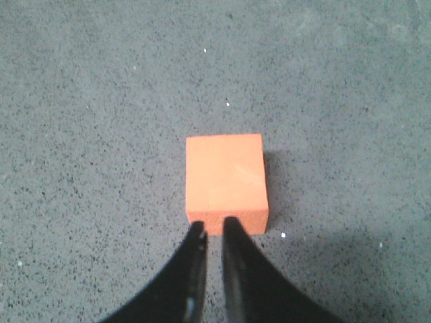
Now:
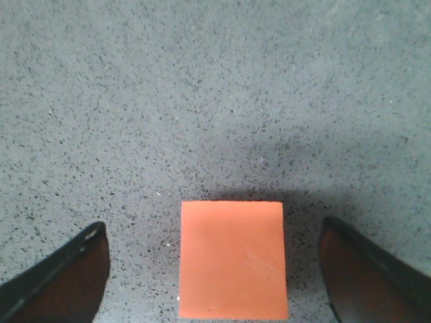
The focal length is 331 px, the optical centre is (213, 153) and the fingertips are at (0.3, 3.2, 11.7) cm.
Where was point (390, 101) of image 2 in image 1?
[352, 83]
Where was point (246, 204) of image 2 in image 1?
[234, 137]
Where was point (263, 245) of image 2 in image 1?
[247, 162]
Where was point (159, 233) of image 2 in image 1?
[171, 186]
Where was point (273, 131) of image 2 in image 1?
[259, 110]
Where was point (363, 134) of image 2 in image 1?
[332, 108]
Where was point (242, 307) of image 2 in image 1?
[232, 202]
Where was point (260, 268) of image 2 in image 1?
[246, 176]
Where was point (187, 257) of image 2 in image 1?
[191, 173]
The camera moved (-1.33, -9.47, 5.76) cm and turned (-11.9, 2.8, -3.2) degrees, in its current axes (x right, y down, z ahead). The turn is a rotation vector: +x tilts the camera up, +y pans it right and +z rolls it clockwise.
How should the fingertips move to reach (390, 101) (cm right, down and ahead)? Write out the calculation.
In image 1: (352, 83)
Lens distortion: small
With the camera's turn undone = (352, 83) rotated by (11.9, -2.8, 3.2) degrees = (348, 17)
Disparity in y = 17 - 101 = -84 px
Pixels from centre = 17 - 153 = -136 px
Depth = (focal length × move down - pixels from centre × move ahead) / disparity = (331 × (-9.47) - (-136) × 5.76) / (-84) = (-3134.57 - (-783.36)) / (-84) = -2351.21 / (-84) = 28.0 cm
Right of the camera = (x - centre x) × depth / focal length = (390 - 213) × 28.0 / 331 = 15.0 cm
Down from the camera = (y - centre y) × depth / focal length = (101 - 153) × 28.0 / 331 = -4.4 cm
Offset = (right, down, depth) - fingertips = (15.0, -4.4, 28.0) - (0.3, 3.2, 11.7) = (14.7, -7.6, 16.3) cm
If I closed now, would that point be between the fingertips? no
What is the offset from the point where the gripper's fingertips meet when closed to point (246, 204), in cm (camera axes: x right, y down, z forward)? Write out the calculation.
In image 1: (234, 137)
Lens distortion: small
With the camera's turn undone = (234, 137) rotated by (11.9, -2.8, 3.2) degrees = (221, 67)
Disparity in y = 67 - 204 = -137 px
Pixels from centre = 67 - 153 = -86 px
Depth = (focal length × move down - pixels from centre × move ahead) / disparity = (331 × (-9.47) - (-86) × 5.76) / (-137) = (-3134.57 - (-495.36)) / (-137) = -2639.21 / (-137) = 19.3 cm
Right of the camera = (x - centre x) × depth / focal length = (246 - 213) × 19.3 / 331 = 1.9 cm
Down from the camera = (y - centre y) × depth / focal length = (204 - 153) × 19.3 / 331 = 3.0 cm
Offset = (right, down, depth) - fingertips = (1.9, 3.0, 19.3) - (0.3, 3.2, 11.7) = (1.6, -0.2, 7.6) cm
If I closed now, would that point be between the fingertips? no
